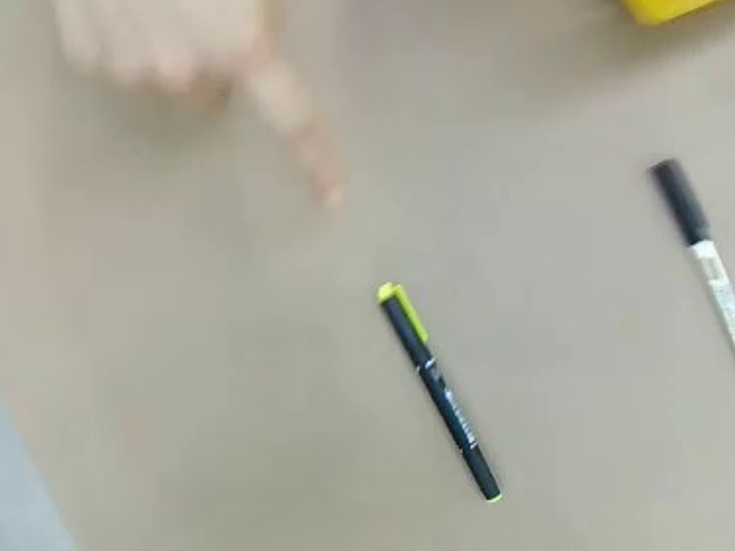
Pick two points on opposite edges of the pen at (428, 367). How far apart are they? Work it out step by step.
Real size ≈ 13.4 cm
Endpoints: (384, 284), (499, 498)
Size in pixels = sqrt((499 - 384)^2 + (498 - 284)^2) = 243 px
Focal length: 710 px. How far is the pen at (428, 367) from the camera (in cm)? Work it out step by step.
Depth = focal length * real size / size in pixels = 710 * 13.4 / 243 = 39.2 cm
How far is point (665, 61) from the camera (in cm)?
35.3
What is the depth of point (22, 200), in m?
0.399
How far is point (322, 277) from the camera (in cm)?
38.6
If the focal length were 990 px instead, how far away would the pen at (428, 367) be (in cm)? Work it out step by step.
Depth = focal length * real size / size in pixels = 990 * 13.4 / 243 = 54.6 cm
